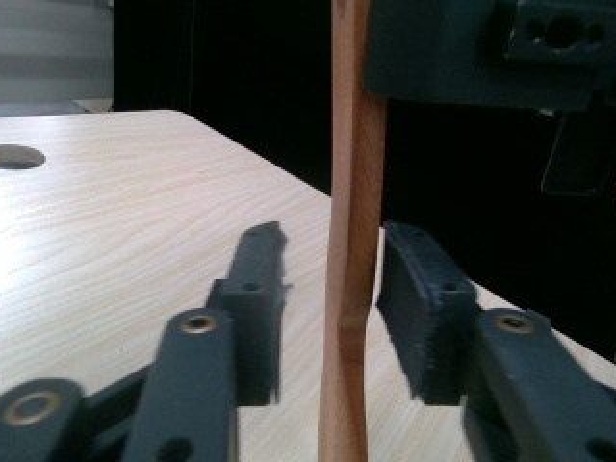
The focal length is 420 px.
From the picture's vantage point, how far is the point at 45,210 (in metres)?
0.297

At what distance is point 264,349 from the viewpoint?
7.4 cm

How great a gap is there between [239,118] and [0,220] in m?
1.141

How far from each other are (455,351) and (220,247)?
26.7 centimetres

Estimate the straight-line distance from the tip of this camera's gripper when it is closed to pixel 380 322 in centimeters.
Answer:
20.7

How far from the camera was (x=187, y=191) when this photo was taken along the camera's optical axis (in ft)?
1.252

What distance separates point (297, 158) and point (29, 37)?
918mm

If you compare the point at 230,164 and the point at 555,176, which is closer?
the point at 555,176

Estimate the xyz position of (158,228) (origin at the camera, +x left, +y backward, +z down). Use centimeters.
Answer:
(11.7, -32.1, -0.2)

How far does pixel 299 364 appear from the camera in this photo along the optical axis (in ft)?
0.819

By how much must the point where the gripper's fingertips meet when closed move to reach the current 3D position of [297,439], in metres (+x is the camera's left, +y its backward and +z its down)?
(0.012, -0.095, 0.098)

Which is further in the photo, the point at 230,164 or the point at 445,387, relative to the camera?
the point at 230,164

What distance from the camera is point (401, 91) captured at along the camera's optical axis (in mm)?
69

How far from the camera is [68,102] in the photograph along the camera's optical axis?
146.2cm

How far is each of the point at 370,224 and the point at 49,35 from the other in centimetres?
161.5

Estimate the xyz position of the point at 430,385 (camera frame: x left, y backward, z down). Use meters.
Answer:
(-0.023, -0.078, 0.029)

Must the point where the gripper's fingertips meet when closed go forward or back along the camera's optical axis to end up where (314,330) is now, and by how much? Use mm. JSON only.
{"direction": "forward", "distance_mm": 166}

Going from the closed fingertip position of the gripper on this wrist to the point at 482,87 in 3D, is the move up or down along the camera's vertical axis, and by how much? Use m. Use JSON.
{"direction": "up", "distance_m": 0.030}

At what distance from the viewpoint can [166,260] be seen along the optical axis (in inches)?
11.49

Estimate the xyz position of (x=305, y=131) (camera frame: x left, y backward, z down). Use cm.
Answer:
(1.0, -124.7, -29.6)

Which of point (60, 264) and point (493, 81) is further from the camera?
point (60, 264)

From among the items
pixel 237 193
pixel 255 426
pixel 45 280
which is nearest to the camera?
pixel 255 426

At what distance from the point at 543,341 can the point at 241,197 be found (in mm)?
356

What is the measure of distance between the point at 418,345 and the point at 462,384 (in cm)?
1.0

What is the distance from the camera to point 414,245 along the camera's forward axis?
9.4 centimetres

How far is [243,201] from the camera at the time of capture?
39.7 cm

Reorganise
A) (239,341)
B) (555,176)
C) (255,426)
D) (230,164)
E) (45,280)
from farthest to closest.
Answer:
(230,164), (45,280), (255,426), (555,176), (239,341)
